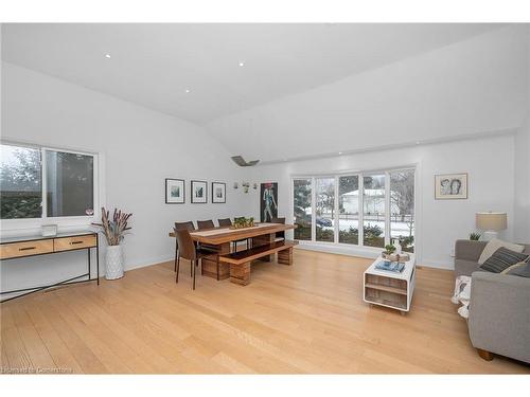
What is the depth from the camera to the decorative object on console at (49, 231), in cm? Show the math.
Edge pixels: (41, 230), (57, 230)
Real span across the view ≈ 22.3 cm
Span in pixels = 57 - 41 = 16 px
Focal length ≈ 220 px
Distance from the camera = focal length · real span / span in pixels = 220 · 22.3 / 16 = 306.6 cm
